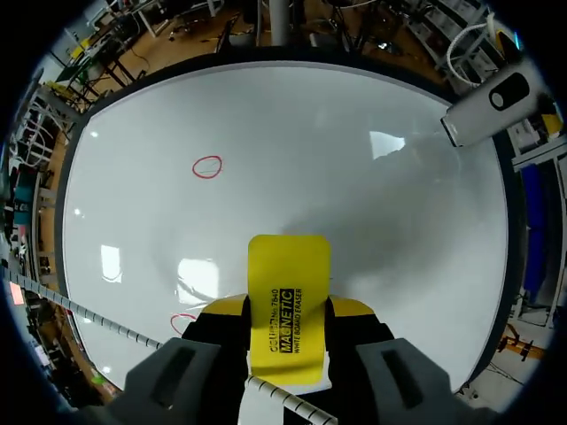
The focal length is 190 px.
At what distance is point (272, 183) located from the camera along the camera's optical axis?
0.543ft

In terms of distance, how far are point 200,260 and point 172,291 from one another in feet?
0.171

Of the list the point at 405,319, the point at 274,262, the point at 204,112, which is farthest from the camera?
the point at 204,112

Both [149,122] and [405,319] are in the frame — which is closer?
[405,319]

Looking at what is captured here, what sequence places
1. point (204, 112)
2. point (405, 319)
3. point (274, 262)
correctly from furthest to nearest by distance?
point (204, 112)
point (405, 319)
point (274, 262)

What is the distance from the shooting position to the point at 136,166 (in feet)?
0.554

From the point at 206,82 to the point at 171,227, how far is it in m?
0.186

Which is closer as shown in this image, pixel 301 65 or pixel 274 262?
pixel 274 262

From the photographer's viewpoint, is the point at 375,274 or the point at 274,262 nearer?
the point at 274,262

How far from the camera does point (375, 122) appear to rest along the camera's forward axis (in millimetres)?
173

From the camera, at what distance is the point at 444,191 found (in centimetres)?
16.5

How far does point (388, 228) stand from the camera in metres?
0.161

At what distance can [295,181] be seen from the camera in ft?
0.544

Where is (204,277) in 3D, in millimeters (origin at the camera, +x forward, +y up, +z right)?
(157, -57, -79)

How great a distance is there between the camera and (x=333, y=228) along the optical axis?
16.1 cm

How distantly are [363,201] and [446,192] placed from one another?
12.4cm

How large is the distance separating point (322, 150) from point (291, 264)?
0.117 meters

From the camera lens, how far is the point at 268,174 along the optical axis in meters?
0.167

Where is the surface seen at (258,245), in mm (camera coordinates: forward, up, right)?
(104, -16, -17)

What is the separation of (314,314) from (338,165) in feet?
0.432

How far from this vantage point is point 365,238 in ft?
0.526

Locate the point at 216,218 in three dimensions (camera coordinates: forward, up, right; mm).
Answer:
(162, -1, -65)

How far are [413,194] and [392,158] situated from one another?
44mm
